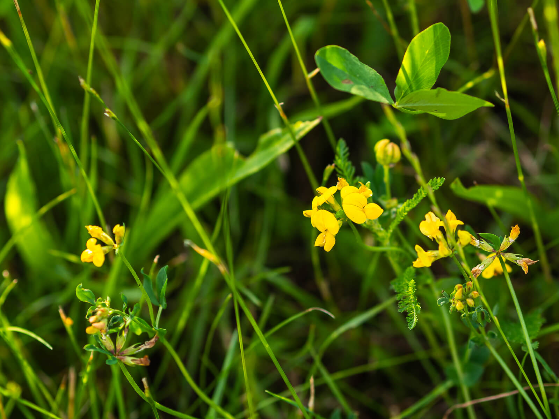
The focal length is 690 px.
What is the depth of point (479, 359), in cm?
25.9
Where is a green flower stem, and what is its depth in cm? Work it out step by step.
Location: (497, 325)
Opposite edges: (453, 255), (544, 409)
Span in pixels = √((544 - 453)² + (409 - 255)²) = 179 px
Actual span ≈ 5.4 cm
Distance from the camera = focal length · actual span / span in pixels = 690 · 5.4 / 179 = 20.8 cm
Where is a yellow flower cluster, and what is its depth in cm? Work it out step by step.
Location: (348, 206)
Opposite edges: (312, 226), (371, 190)
Span in pixels = √((371 - 312)² + (226 - 190)²) = 69 px
Actual span ≈ 2.1 cm
Distance from the camera = focal length · actual span / span in pixels = 690 · 2.1 / 69 = 21.0 cm
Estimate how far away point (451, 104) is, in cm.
22.4
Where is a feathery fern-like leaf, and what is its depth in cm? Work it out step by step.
Location: (407, 296)
Opposite edges: (404, 271), (412, 328)
Span in pixels = √((412 - 404)² + (328 - 271)²) = 58 px
Actual span ≈ 1.8 cm
Distance from the camera = focal length · actual span / span in pixels = 690 · 1.8 / 58 = 21.4 cm
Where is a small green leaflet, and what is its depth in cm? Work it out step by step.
Location: (441, 103)
Opposite edges: (398, 100), (492, 105)
Span in pixels = √((492 - 398)² + (105 - 100)²) = 94 px
Actual span ≈ 3.1 cm
Distance from the camera = focal length · actual span / span in pixels = 690 · 3.1 / 94 = 22.8 cm
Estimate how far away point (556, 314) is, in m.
0.285
